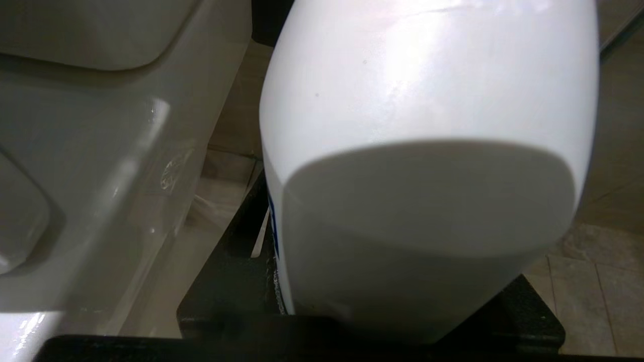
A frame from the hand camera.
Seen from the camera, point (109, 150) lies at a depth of 11.8 cm.
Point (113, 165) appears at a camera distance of 11.7 cm.
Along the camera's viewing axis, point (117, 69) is 12.6 cm out.
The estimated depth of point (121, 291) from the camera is 13.0 cm.
